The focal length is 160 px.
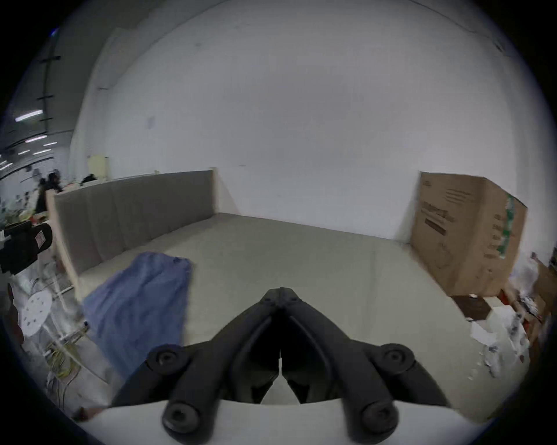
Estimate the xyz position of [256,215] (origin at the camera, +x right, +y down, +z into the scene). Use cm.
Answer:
(-17.0, -5.4, 127.1)

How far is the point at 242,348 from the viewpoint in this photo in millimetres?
54

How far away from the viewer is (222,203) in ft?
4.396

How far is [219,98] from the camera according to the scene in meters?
1.063

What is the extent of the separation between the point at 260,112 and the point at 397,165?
1.007 metres

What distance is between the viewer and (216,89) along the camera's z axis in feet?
3.408

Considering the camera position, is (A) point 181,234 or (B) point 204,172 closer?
(A) point 181,234

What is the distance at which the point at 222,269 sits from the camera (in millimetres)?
587

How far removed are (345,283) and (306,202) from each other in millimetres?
676

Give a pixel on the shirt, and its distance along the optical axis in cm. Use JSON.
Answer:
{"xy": [142, 300], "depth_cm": 35.7}

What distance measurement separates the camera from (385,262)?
2.239ft

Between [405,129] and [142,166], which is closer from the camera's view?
[405,129]

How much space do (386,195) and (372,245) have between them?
353 mm

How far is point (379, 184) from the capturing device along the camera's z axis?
92.2 cm

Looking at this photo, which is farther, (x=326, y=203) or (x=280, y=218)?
(x=280, y=218)

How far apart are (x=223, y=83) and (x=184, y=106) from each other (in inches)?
19.67

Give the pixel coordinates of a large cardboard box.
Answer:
(464, 235)

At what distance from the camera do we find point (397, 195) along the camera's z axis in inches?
35.38

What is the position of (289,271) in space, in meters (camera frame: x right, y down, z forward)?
(0.041, 0.185, 0.609)
